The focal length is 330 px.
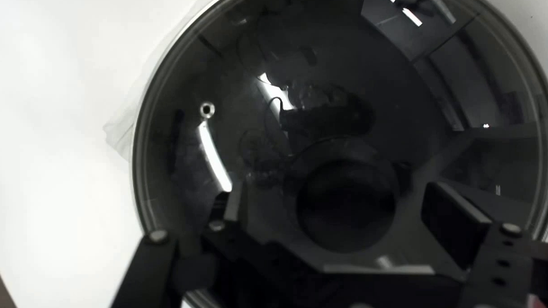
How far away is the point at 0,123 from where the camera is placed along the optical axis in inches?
13.04

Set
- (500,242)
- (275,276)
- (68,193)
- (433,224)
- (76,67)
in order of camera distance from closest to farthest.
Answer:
(275,276), (500,242), (433,224), (76,67), (68,193)

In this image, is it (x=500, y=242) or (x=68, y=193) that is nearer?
(x=500, y=242)

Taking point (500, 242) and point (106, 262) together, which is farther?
point (106, 262)

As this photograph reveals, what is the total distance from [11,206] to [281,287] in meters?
0.388

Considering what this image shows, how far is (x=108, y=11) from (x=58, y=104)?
4.08 inches

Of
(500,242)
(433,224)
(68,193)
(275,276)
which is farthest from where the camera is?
(68,193)

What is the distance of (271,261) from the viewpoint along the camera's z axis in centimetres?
9.3

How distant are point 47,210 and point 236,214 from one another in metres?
0.317

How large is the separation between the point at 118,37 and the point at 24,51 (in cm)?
9.5

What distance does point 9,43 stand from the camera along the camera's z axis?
315mm

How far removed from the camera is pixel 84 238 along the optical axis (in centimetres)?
35.2

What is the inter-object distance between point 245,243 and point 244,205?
1.23 inches

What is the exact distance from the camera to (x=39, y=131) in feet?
1.084

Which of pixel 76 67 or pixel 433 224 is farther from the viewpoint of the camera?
pixel 76 67

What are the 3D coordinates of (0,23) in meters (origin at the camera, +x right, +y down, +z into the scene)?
(-0.257, -0.123, 0.311)

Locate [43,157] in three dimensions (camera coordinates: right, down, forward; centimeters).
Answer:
(-23.5, 0.3, 33.6)

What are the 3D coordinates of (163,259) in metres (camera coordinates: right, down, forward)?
(-0.033, 0.032, 0.099)

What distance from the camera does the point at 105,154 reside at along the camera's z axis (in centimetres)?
33.1

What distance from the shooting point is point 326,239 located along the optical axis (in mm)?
162

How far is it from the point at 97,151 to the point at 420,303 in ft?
1.078

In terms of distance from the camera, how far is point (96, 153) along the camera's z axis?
33.1cm

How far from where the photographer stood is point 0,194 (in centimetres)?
34.7
